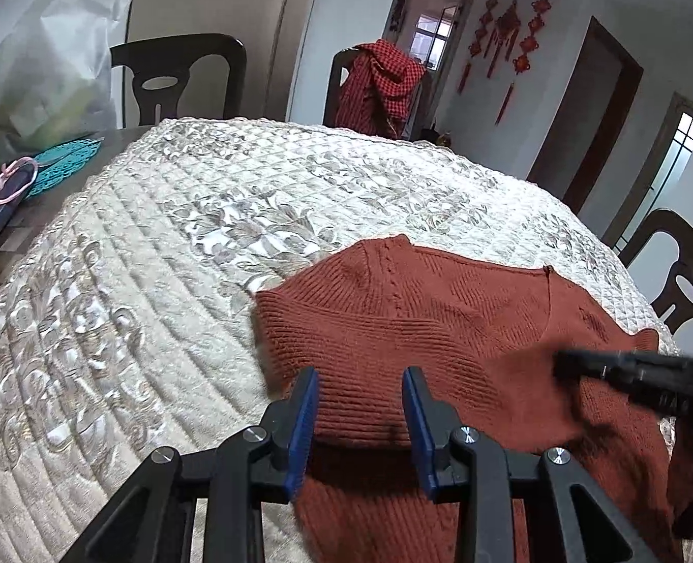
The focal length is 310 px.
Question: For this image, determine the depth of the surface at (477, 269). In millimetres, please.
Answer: 287

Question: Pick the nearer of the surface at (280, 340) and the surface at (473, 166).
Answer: surface at (280, 340)

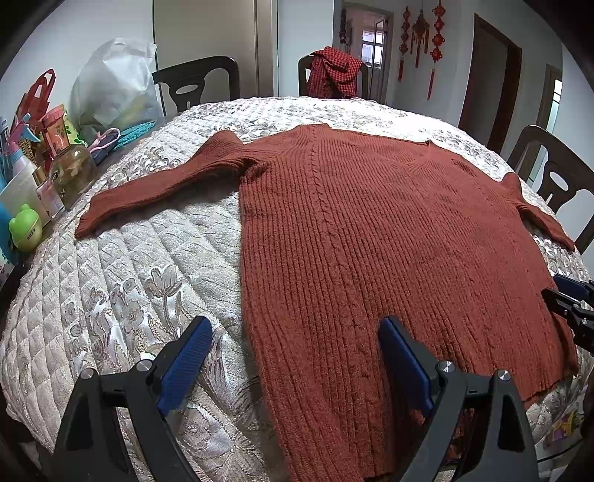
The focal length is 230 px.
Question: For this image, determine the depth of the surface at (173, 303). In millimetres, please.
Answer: 127

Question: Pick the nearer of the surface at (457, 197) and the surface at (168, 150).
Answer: surface at (457, 197)

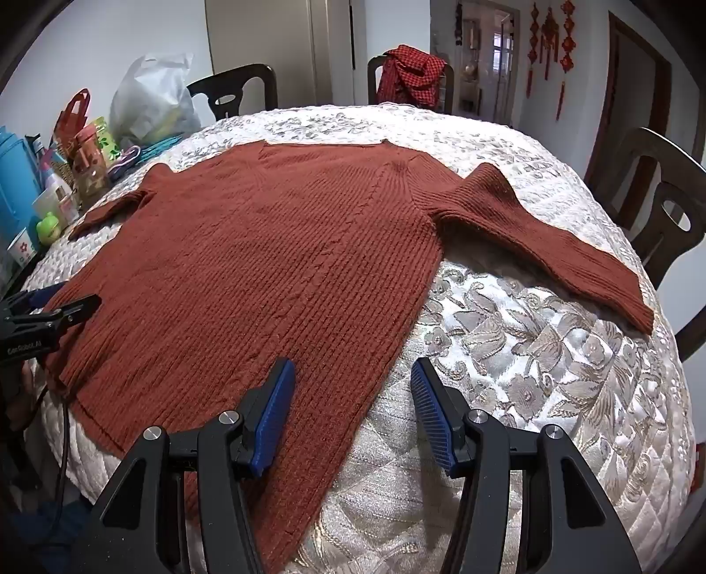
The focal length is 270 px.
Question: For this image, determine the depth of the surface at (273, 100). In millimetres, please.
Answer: 717

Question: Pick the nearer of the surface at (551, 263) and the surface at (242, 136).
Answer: surface at (551, 263)

